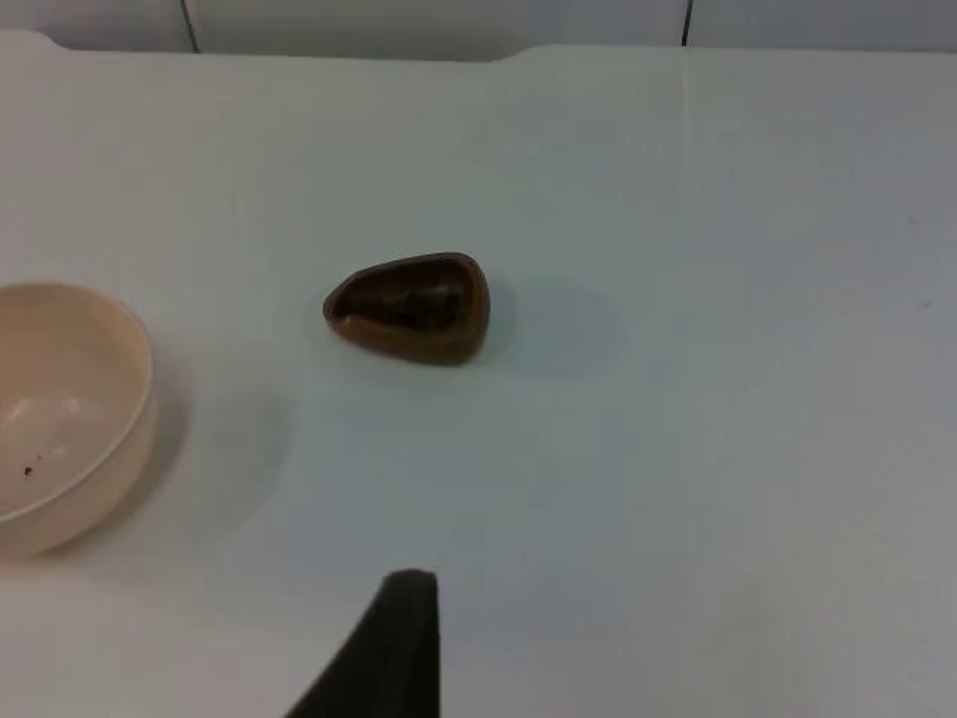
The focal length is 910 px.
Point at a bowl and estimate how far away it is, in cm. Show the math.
Pixel: (60, 412)
Edges: (78, 287), (78, 536)
Span in pixels = 536 − 287 = 249 px
Actual span ≈ 12.3 cm
Distance = focal length × actual span ÷ span in pixels = 910 × 12.3 ÷ 249 = 45.0 cm
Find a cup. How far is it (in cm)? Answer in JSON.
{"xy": [411, 308], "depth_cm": 52.4}
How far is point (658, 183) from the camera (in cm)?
60.9
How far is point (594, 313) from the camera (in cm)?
53.3
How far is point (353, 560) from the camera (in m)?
0.43
